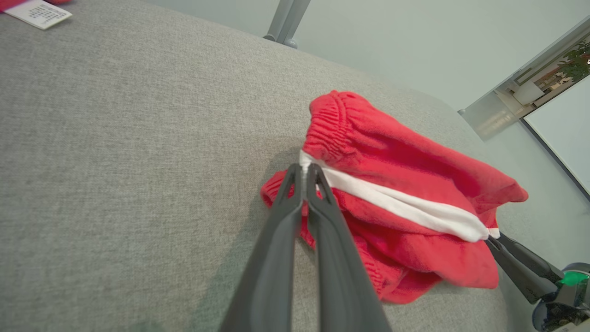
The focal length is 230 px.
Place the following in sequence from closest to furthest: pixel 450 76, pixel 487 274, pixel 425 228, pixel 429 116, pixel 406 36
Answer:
pixel 425 228 → pixel 487 274 → pixel 429 116 → pixel 406 36 → pixel 450 76

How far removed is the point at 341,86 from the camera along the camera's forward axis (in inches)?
11.94

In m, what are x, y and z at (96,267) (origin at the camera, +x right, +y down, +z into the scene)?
(-0.089, 0.049, 0.094)

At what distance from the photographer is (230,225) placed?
131mm

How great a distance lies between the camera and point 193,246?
0.381 ft

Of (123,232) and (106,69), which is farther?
(106,69)

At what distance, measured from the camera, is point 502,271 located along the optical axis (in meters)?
0.241

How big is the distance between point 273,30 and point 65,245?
0.605 meters

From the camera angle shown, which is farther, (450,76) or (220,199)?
(450,76)

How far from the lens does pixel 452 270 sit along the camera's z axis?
0.141 meters

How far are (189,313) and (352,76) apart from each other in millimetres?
352

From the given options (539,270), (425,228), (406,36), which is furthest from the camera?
(406,36)

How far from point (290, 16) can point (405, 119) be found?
16.31 inches

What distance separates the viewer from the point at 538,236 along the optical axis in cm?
35.4

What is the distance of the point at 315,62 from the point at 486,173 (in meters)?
0.248

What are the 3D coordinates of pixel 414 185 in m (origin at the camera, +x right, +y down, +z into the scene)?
(0.068, 0.016, 0.130)

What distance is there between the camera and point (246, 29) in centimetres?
55.2

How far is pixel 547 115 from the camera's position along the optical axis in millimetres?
2755

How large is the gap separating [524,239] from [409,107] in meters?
0.260

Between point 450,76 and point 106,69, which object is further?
point 450,76

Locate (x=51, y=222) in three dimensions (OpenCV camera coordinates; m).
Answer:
(-0.111, 0.030, 0.094)

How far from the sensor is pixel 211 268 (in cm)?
11.5

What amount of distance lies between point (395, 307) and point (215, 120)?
0.611ft
